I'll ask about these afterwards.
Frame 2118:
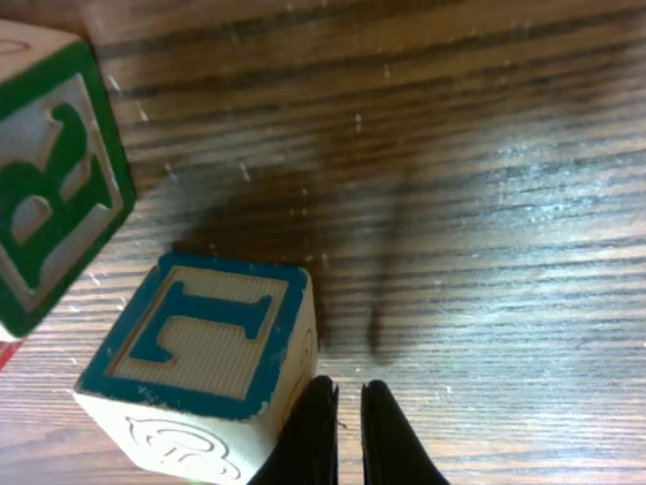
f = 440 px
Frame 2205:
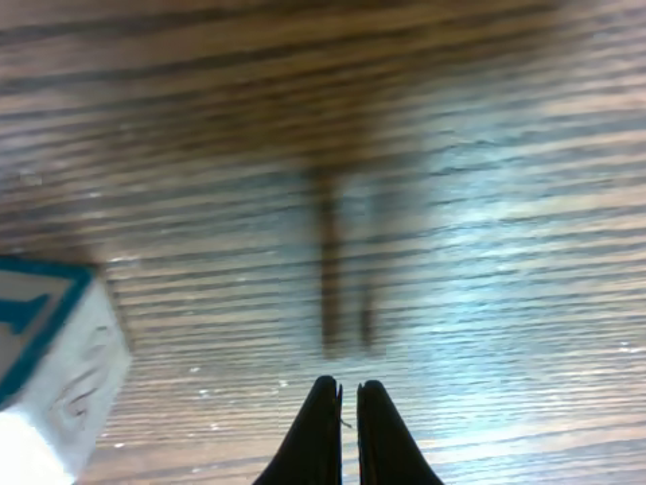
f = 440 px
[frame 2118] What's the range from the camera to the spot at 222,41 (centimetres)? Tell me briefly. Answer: Maybe 5.6 cm.
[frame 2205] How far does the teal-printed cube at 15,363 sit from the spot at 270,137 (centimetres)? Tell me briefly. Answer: approx 5.3 cm
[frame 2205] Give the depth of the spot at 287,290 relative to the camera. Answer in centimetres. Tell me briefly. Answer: Looks like 8.8 cm.
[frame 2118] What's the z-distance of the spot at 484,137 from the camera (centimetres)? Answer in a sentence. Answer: It's 5.7 cm away.
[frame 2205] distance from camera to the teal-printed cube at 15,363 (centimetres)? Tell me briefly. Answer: Approximately 7.2 cm.
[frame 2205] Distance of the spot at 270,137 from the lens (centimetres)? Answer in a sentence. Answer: It's about 6.6 cm away.
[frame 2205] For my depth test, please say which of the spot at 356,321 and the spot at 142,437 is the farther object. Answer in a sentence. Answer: That would be the spot at 142,437.
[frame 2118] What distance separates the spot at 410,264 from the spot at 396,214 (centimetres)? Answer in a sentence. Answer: It's about 1.1 cm.
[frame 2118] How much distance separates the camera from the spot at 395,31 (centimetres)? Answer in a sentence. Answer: It's roughly 5.1 cm from the lens.
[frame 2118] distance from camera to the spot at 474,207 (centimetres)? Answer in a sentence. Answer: It's roughly 6.5 cm from the lens.
